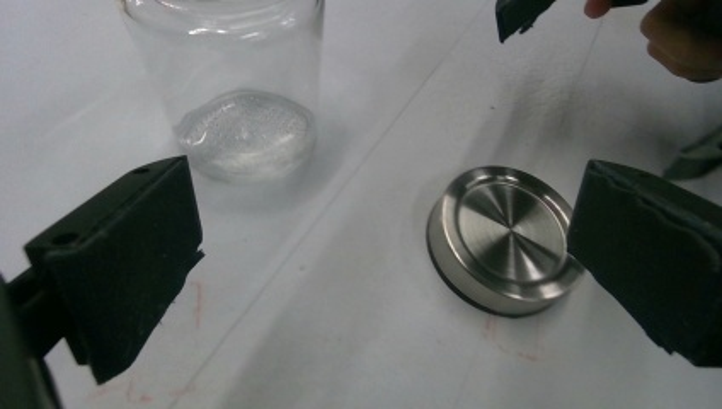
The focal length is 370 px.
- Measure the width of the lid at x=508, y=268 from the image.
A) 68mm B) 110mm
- A
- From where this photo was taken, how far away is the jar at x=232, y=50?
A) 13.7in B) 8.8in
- B
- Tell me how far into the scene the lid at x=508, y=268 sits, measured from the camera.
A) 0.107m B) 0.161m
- B
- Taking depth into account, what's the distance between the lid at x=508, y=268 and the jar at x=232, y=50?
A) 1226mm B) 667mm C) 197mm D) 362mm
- C
